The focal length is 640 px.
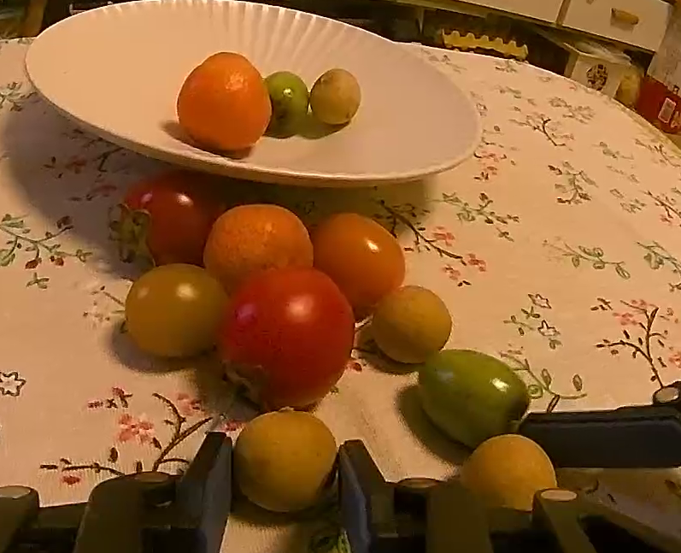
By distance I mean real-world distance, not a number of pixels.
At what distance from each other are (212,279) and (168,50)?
0.19 meters

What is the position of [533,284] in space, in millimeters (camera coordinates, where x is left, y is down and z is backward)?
(-82, 3, -261)

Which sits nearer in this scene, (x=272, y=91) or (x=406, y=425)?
(x=406, y=425)

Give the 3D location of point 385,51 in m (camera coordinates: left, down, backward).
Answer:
(-0.027, -0.128, -0.348)

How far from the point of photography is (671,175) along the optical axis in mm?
414

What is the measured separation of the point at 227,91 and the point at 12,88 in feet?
0.45

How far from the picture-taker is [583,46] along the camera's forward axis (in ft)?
5.12

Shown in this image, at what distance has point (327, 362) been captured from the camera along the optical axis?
0.17 m

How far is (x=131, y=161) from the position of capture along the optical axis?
0.865ft

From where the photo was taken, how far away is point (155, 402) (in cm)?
17.3

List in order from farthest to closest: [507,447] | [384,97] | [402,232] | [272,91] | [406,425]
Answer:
1. [384,97]
2. [272,91]
3. [402,232]
4. [406,425]
5. [507,447]

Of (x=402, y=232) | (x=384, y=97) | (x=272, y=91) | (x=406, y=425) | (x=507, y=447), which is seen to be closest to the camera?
(x=507, y=447)

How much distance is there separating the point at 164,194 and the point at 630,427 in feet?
0.53

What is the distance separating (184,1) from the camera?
0.34 m

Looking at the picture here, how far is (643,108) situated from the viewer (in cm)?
178.0

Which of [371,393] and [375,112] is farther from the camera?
[375,112]

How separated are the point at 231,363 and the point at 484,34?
1.51 metres

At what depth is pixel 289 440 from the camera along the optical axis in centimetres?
14.9

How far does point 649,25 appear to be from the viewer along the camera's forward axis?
1.62m

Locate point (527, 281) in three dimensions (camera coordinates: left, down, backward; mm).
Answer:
(-79, 2, -261)

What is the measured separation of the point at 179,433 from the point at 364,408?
0.183ft

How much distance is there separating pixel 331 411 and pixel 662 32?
1.93 metres

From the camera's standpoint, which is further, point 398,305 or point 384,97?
point 384,97
